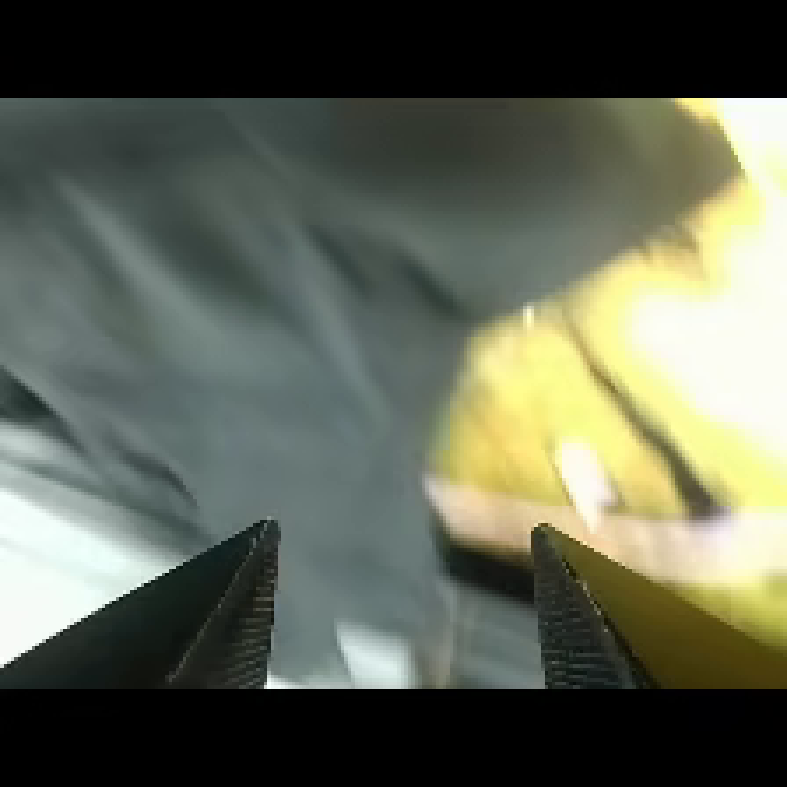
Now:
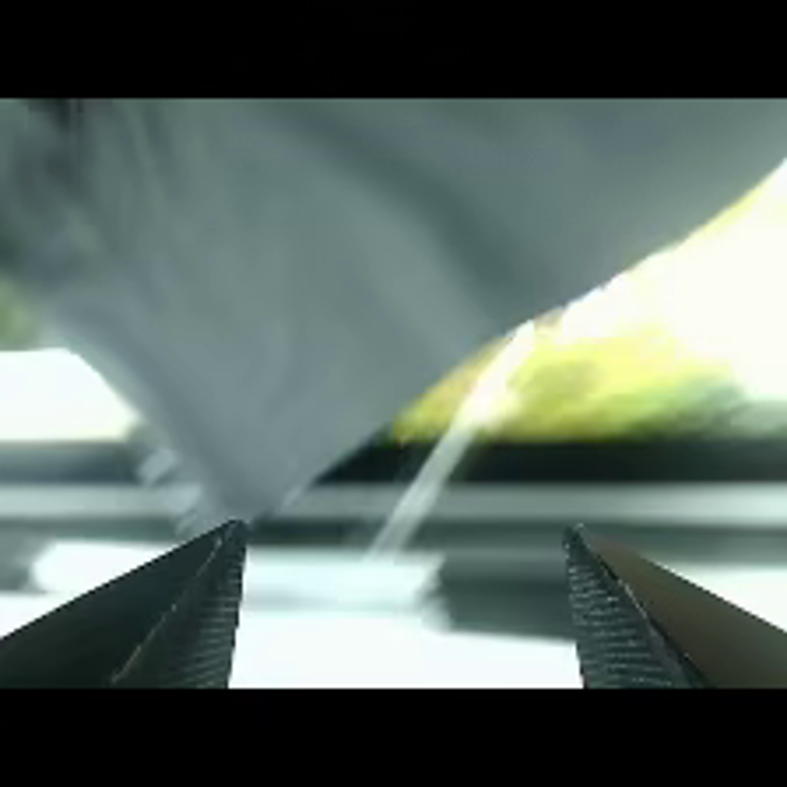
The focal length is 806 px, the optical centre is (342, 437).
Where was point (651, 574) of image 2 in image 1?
on the gripper
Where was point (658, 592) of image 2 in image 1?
on the gripper
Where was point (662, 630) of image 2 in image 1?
on the gripper
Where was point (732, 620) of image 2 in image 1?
on the gripper
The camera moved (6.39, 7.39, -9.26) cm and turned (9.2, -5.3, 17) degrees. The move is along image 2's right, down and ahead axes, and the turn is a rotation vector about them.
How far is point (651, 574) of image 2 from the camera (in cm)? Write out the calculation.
In image 1: it moves with the camera, so can't triangulate
Depth by eye ≈ 14.6 cm
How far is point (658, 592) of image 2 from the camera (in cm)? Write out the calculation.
In image 1: it moves with the camera, so can't triangulate
Depth by eye ≈ 13.6 cm
